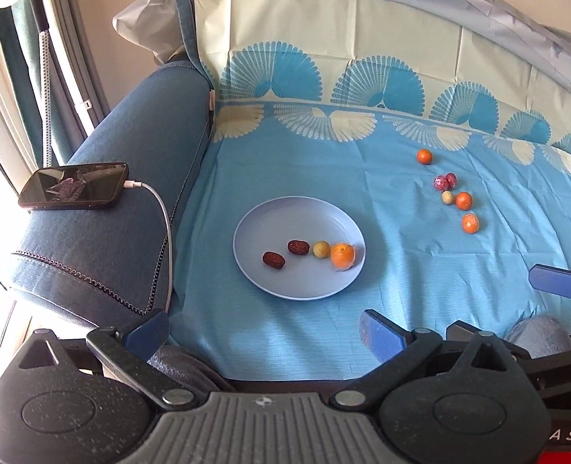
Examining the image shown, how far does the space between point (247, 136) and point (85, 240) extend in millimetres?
486

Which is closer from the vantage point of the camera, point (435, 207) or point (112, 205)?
point (112, 205)

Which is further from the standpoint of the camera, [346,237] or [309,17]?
[309,17]

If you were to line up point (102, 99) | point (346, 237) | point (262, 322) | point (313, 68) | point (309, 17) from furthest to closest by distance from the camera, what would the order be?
point (102, 99)
point (313, 68)
point (309, 17)
point (346, 237)
point (262, 322)

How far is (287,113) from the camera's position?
0.724m

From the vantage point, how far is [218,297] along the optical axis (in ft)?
1.265

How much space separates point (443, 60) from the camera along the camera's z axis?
2.064 ft

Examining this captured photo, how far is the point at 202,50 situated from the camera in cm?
62.8

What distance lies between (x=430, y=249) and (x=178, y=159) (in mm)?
461

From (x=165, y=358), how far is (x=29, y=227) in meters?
0.236

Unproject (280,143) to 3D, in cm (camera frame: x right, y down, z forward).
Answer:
(-0.9, -20.1, 65.1)

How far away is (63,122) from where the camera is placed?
2.196ft

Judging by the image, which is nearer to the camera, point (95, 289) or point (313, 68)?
point (95, 289)

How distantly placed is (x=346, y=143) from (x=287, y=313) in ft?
1.455

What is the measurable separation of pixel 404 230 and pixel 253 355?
326mm

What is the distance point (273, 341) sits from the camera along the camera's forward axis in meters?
0.357

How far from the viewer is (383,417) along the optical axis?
0.169ft

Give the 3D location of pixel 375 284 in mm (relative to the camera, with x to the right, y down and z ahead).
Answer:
(135, 78, 418)

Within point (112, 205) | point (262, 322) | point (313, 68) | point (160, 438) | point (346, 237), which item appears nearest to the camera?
point (160, 438)

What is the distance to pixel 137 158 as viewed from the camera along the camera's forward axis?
1.242 ft

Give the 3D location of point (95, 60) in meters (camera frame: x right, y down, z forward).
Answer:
(-0.666, -0.625, 0.752)

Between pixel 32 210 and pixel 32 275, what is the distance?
0.112 metres

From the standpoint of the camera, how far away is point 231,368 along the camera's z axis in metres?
0.335
